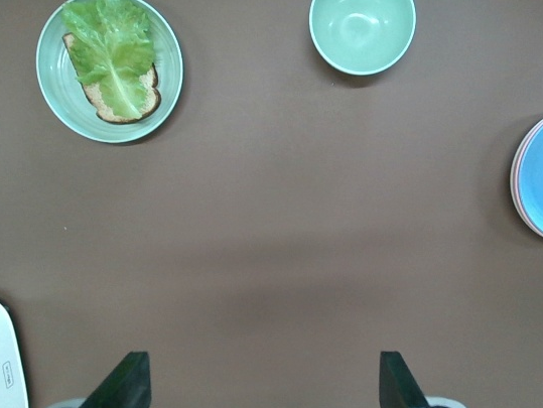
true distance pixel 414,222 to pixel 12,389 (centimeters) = 64.8
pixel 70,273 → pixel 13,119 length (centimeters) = 23.8
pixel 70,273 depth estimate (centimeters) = 60.2
